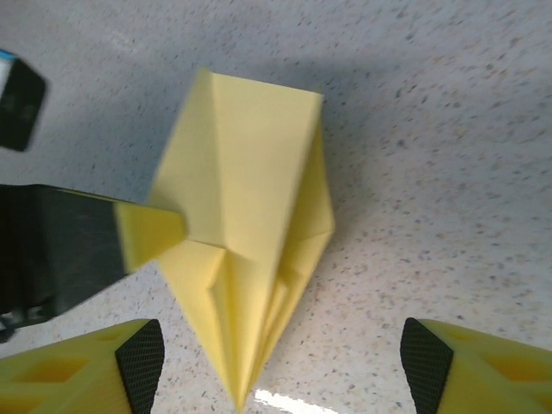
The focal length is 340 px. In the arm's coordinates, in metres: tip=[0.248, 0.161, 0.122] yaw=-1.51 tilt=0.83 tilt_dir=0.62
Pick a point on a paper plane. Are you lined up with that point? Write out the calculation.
Paper plane: at (251, 208)
Where the gripper would land if lowered vertically: (384, 309)
Offset right in the image ≈ -0.051 m
Offset up in the image ≈ 0.053 m
Image right, in the arm's axes = (cos(yaw), sin(yaw)) = (cos(-1.51), sin(-1.51)) = (0.061, -0.998)
Image up, in the arm's axes = (-sin(yaw), cos(yaw)) = (0.998, 0.061)
Move = offset right * image right + offset up * image up = -0.051 * (0.061, -0.998) + 0.053 * (0.998, 0.061) = (0.050, 0.054) m
New position = tip + move = (0.248, 0.161) + (0.050, 0.054) = (0.298, 0.215) m
Length of the move = sqrt(0.050^2 + 0.054^2) = 0.074 m
Lined up (within 0.02 m)? 0.074 >= 0.02, so no
